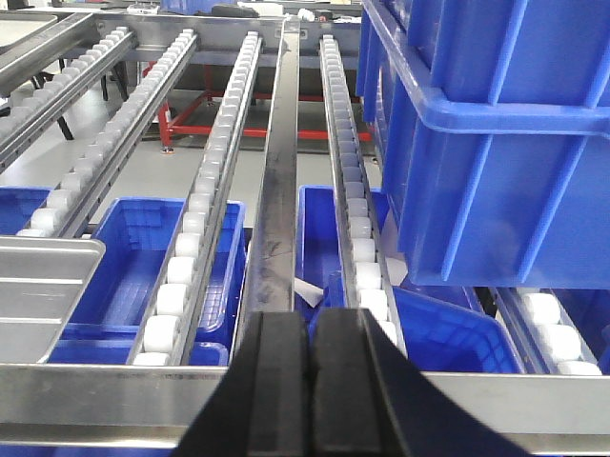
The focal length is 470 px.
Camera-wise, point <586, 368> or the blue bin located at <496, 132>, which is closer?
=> the blue bin located at <496, 132>
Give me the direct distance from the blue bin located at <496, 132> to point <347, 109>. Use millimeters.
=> 513 millimeters
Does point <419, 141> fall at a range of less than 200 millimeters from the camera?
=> no
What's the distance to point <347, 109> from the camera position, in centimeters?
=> 80.1 centimeters
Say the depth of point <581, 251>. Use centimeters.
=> 37.7 centimeters
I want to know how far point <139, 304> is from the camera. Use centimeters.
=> 103.7 centimeters
